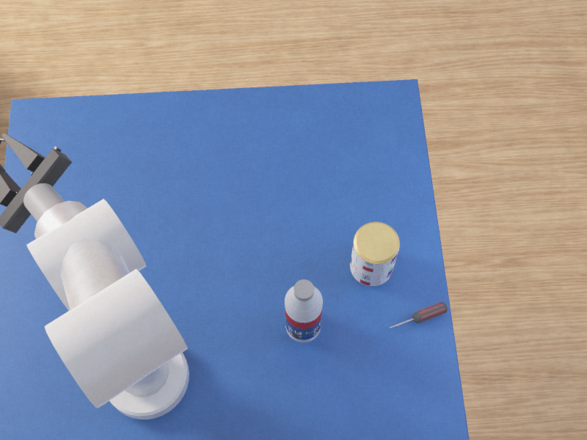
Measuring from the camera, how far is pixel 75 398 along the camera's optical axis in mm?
1317

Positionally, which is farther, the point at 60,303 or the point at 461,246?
the point at 461,246

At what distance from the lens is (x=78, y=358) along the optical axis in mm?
820

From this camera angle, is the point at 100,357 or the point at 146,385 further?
the point at 146,385

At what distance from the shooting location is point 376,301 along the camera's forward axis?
138.4cm

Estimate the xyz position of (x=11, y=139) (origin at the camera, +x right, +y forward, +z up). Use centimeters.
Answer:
(-41.0, 118.7, 11.7)

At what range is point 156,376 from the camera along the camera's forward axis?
4.037 ft

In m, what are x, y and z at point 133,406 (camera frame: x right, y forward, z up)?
(-0.251, 1.276, -0.292)

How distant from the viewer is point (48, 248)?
1.009m

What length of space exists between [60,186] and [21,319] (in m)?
0.254

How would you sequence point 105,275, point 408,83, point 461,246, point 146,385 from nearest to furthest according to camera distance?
point 105,275
point 146,385
point 408,83
point 461,246

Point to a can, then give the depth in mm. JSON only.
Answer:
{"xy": [374, 254], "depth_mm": 1301}

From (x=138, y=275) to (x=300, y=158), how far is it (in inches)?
26.87

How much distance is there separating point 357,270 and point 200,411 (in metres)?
0.342

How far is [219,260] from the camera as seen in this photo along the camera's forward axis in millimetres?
1416

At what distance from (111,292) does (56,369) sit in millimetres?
546

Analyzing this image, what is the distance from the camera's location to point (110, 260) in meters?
0.967

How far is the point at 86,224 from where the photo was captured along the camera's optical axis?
102.4 centimetres
